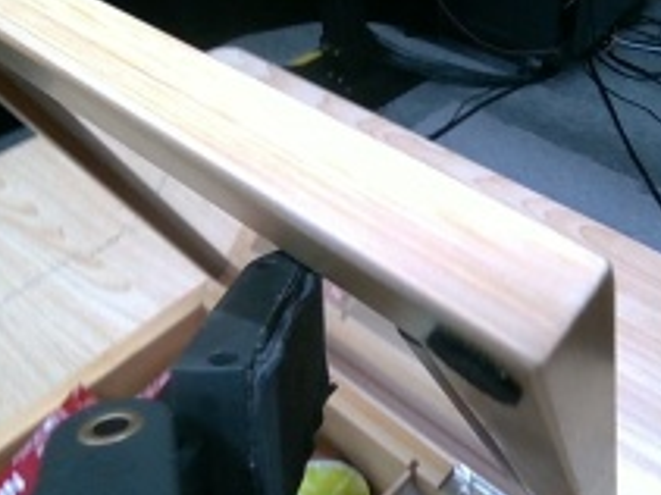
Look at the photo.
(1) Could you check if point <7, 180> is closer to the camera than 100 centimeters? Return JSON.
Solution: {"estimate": true}
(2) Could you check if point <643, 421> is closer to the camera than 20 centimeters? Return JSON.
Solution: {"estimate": false}
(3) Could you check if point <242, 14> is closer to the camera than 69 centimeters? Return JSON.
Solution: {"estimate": false}
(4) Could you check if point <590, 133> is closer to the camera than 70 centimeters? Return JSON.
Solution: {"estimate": false}
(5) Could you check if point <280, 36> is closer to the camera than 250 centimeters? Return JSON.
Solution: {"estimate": true}
